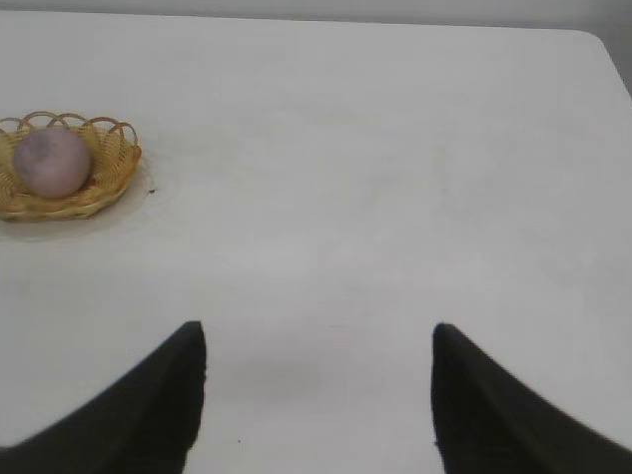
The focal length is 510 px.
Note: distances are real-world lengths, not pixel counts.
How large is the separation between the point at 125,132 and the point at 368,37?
1.038 feet

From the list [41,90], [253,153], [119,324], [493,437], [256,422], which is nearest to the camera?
[493,437]

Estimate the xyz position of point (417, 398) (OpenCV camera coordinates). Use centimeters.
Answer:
(6.8, 10.8, 34.7)

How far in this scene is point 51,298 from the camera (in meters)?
0.402

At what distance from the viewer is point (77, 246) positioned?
17.07 inches

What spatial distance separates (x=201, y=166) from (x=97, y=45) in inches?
10.44

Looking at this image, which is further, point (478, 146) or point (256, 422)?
point (478, 146)

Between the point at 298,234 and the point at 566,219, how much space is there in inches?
9.15

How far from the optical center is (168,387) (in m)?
0.095

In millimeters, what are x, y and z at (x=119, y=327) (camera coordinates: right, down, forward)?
(-146, 67, 385)

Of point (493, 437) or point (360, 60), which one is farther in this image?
point (360, 60)

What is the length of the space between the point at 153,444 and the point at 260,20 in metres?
0.658

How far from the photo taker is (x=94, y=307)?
396 millimetres

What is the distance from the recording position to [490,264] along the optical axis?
1.361 ft

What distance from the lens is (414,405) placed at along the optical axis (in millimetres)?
344

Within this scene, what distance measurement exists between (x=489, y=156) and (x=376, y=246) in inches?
6.32

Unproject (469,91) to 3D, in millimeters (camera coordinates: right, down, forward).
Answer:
(169, -161, 562)

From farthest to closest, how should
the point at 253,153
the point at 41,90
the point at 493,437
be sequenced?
1. the point at 41,90
2. the point at 253,153
3. the point at 493,437

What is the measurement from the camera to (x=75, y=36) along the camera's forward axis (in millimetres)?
643

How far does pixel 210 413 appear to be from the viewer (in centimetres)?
34.3

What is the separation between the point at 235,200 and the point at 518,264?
24.8 cm

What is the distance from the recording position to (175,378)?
0.098 metres

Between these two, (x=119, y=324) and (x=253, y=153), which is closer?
(x=119, y=324)
